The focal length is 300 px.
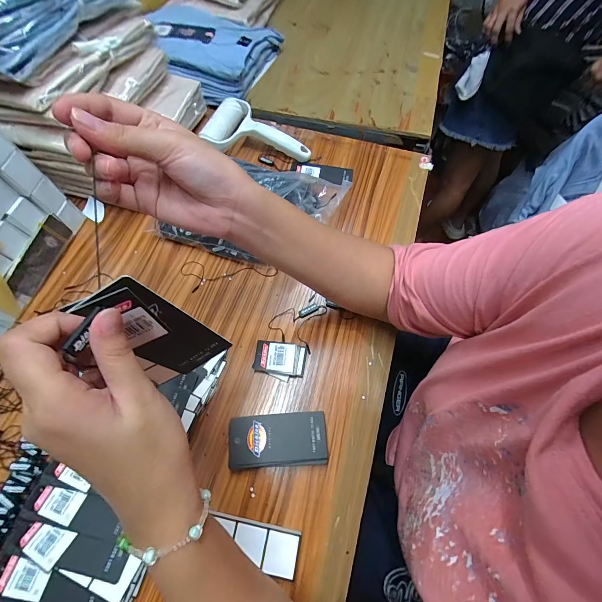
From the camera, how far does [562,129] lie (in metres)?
1.15

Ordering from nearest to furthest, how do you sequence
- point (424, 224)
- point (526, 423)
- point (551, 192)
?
point (526, 423) → point (551, 192) → point (424, 224)

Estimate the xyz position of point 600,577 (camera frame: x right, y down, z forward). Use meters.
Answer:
(0.137, 0.127, 0.138)

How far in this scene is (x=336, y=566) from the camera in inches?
11.89

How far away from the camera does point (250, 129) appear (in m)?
0.52

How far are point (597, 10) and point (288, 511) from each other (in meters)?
1.15

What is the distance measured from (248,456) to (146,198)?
0.28 metres

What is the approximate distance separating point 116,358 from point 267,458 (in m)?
0.23

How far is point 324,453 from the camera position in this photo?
0.33 m

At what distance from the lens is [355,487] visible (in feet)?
1.10

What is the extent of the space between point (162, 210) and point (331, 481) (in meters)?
0.32

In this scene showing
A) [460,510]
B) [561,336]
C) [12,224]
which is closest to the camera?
[561,336]

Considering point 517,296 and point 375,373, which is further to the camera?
point 375,373

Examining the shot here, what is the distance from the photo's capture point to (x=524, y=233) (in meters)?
0.23

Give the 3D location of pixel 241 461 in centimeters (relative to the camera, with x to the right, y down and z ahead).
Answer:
(-6.6, 17.5, 32.9)

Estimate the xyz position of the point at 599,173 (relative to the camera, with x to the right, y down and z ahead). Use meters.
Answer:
(0.810, -0.348, 0.818)

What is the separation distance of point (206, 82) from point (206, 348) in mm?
552

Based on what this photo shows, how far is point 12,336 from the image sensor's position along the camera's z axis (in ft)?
0.45

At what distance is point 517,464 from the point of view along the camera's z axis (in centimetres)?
21.0

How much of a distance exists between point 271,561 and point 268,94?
76.5 centimetres

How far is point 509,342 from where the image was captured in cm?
22.3

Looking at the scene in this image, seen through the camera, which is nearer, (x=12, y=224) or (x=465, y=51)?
(x=12, y=224)

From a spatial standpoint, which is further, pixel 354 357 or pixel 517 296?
pixel 354 357
